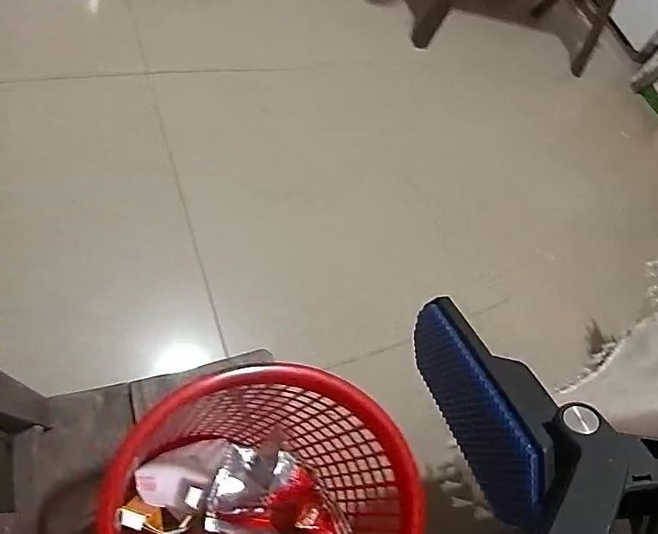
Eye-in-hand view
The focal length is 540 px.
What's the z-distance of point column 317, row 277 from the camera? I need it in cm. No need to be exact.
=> 90 cm
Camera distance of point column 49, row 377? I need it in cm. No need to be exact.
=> 65 cm
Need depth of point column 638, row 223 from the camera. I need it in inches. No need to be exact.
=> 59 in
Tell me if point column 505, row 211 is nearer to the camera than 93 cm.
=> no
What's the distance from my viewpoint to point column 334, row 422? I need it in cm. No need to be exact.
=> 37 cm
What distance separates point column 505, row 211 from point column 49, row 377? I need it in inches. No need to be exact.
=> 39 in
